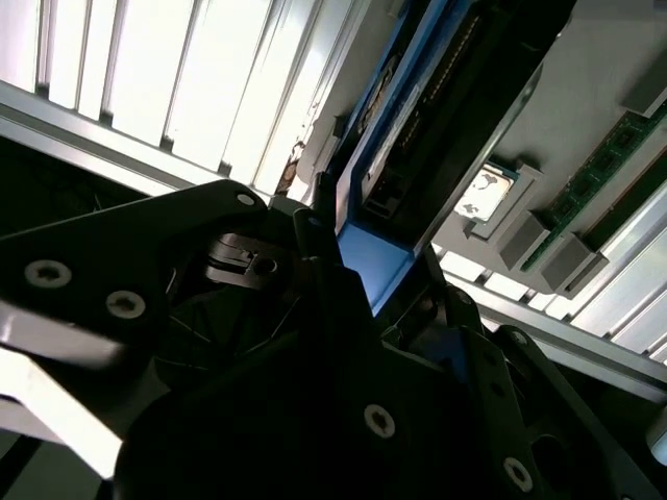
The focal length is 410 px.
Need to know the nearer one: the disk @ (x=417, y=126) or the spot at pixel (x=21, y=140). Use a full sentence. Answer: Weighing the disk @ (x=417, y=126) against the spot at pixel (x=21, y=140) for camera distance, the nearer is the disk @ (x=417, y=126).
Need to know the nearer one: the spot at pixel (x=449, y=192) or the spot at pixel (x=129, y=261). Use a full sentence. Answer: Weighing the spot at pixel (x=449, y=192) against the spot at pixel (x=129, y=261) for camera distance, the nearer is the spot at pixel (x=129, y=261).
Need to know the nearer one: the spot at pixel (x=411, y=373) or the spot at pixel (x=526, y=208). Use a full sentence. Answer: Weighing the spot at pixel (x=411, y=373) against the spot at pixel (x=526, y=208) for camera distance, the nearer is the spot at pixel (x=411, y=373).
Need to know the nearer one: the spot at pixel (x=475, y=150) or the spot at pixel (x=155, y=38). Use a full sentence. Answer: Weighing the spot at pixel (x=475, y=150) against the spot at pixel (x=155, y=38) for camera distance, the nearer is the spot at pixel (x=475, y=150).
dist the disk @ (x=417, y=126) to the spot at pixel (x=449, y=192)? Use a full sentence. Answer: Measured in 3D, the distance from the disk @ (x=417, y=126) to the spot at pixel (x=449, y=192) is 19mm.
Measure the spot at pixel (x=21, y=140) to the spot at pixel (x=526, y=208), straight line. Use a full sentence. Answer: The Euclidean distance from the spot at pixel (x=21, y=140) to the spot at pixel (x=526, y=208) measures 332mm.
